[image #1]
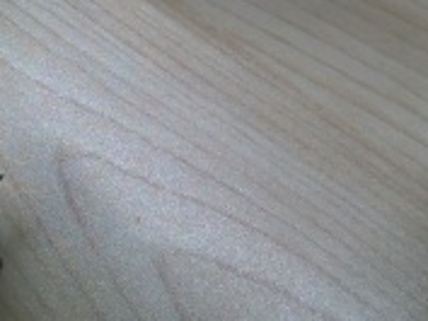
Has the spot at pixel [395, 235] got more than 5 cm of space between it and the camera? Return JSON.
{"value": true}

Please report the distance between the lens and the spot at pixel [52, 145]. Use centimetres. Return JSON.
{"value_cm": 10.4}

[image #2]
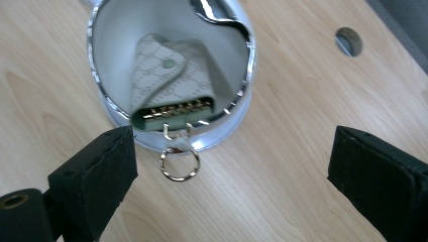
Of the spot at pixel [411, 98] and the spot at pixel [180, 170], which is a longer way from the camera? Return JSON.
{"value": "spot at pixel [411, 98]"}

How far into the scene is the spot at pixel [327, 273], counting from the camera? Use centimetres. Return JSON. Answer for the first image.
{"value_cm": 9.6}

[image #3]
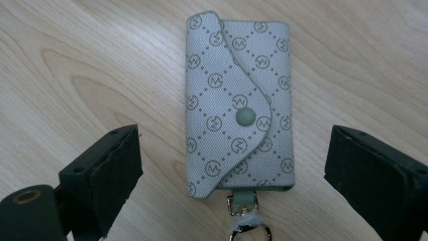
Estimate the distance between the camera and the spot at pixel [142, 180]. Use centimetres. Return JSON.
{"value_cm": 14.0}

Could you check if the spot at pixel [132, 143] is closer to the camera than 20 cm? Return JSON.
{"value": true}

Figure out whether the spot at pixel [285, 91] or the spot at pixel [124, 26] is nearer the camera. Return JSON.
{"value": "spot at pixel [285, 91]"}

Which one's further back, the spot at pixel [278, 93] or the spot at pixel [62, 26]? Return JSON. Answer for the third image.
{"value": "spot at pixel [62, 26]"}

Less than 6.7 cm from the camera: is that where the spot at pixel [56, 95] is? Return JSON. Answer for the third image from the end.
{"value": false}

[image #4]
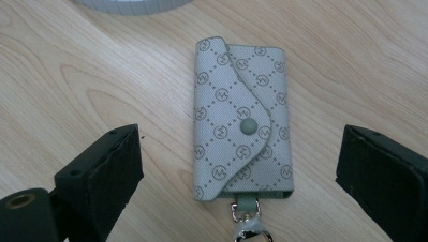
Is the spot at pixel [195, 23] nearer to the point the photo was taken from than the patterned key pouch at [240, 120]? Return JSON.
{"value": false}

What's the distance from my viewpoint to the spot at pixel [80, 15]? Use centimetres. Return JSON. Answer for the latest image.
{"value_cm": 18.2}

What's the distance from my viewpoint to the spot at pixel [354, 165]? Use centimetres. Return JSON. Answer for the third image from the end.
{"value_cm": 7.7}

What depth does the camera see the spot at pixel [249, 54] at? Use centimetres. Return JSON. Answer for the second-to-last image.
{"value_cm": 12.9}

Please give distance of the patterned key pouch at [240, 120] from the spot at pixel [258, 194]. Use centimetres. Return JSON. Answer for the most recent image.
{"value_cm": 5.0}

